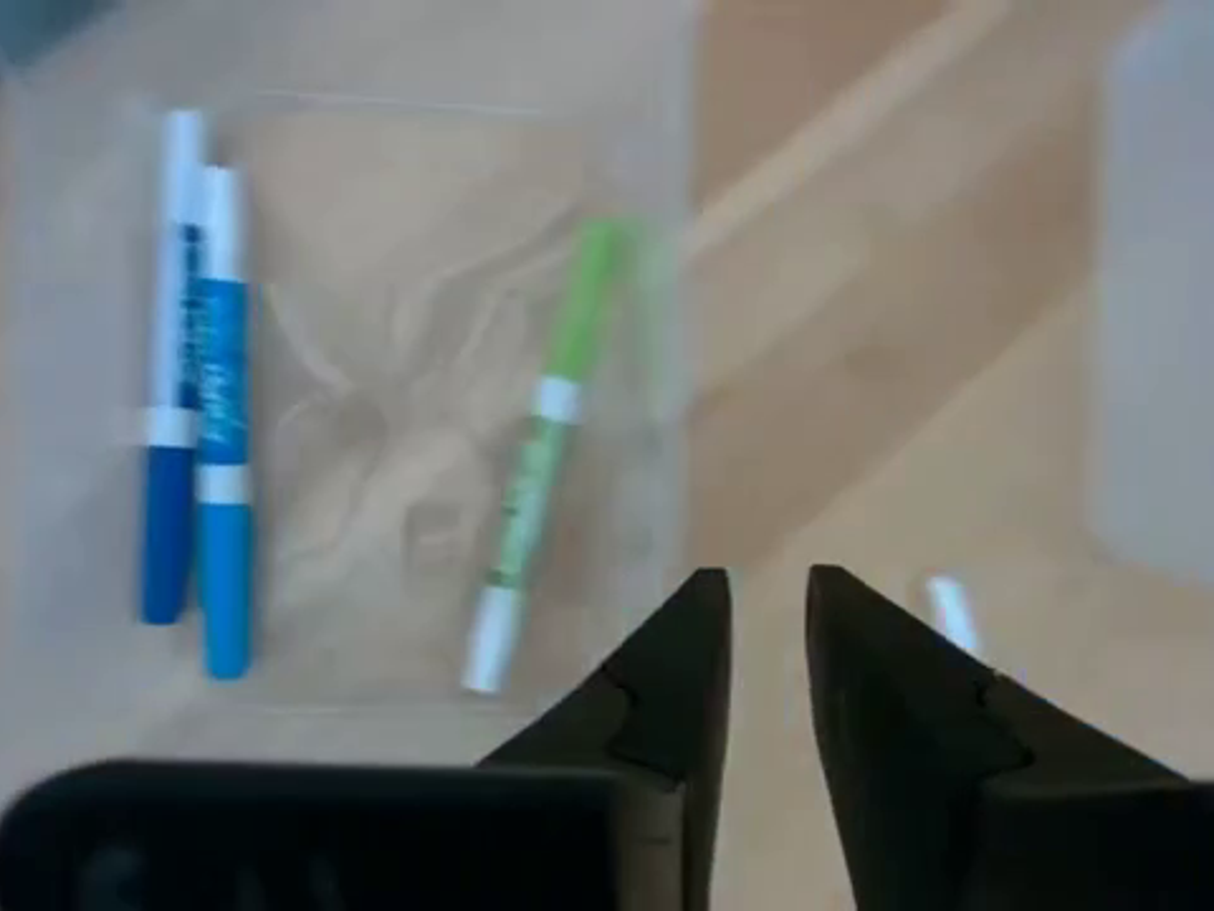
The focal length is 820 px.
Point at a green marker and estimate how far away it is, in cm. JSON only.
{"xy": [542, 456], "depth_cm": 22.9}
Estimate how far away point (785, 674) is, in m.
0.25
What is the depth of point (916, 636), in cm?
8.4
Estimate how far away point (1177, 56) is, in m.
0.28
